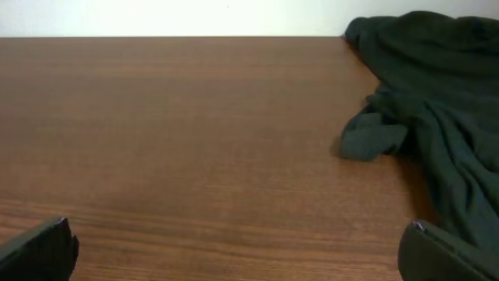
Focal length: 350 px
### From fingertips to the dark cloth near [476, 107], what's the distance?
15.4 inches

